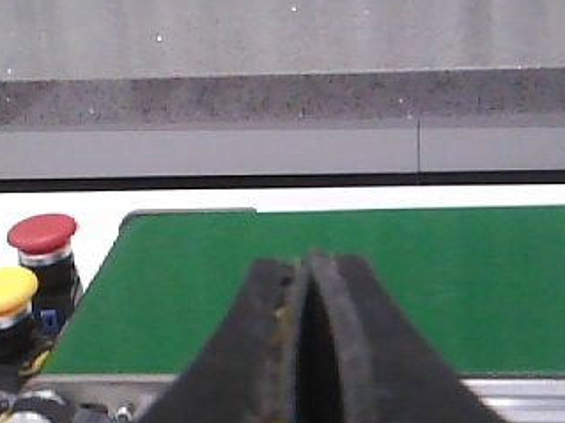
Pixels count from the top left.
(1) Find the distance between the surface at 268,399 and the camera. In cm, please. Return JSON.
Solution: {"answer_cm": 8.1}
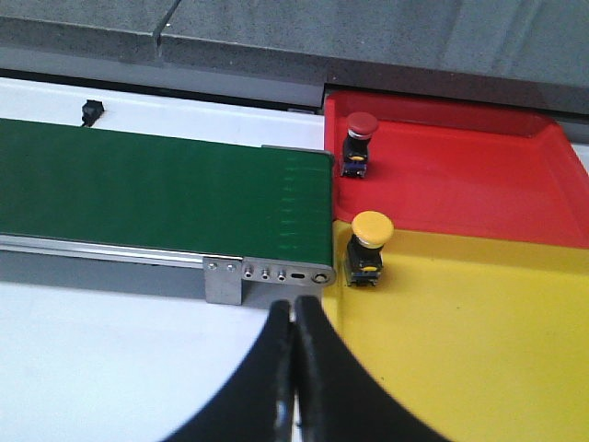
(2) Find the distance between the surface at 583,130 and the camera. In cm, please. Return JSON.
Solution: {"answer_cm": 64.5}
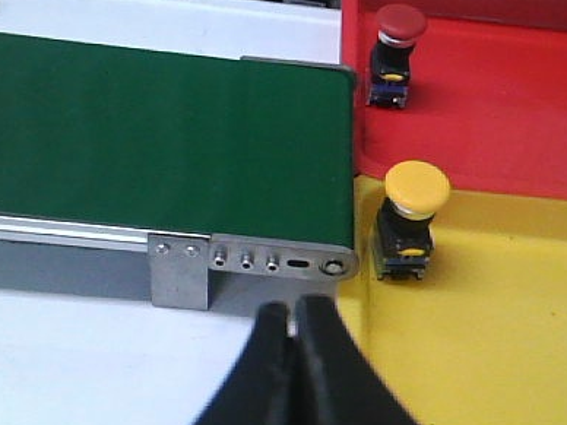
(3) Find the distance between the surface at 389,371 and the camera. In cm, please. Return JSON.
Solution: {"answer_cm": 41.7}
